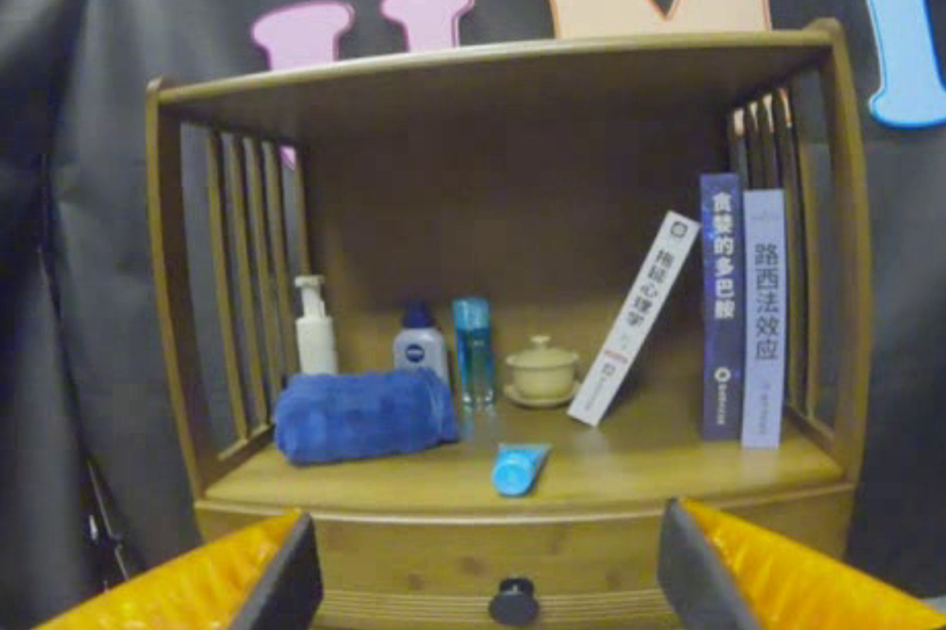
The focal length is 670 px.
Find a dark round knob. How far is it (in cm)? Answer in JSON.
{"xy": [516, 602], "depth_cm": 45.5}
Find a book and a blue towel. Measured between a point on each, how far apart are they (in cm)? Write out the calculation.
Book: at (725, 273), depth: about 55.8 cm
Blue towel: at (378, 413), depth: about 59.7 cm
Difference in the image plane: about 34.0 cm
Depth difference = 59.7 - 55.8 = 3.9 cm
Total distance = sqrt(difference in the image plane^2 + depth difference^2) = sqrt(34.0^2 + 3.9^2) = 34.2 cm
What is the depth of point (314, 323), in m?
0.74
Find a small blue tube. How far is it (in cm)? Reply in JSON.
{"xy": [516, 468], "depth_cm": 50.0}
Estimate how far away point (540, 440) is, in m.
0.63
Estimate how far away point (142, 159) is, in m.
0.84
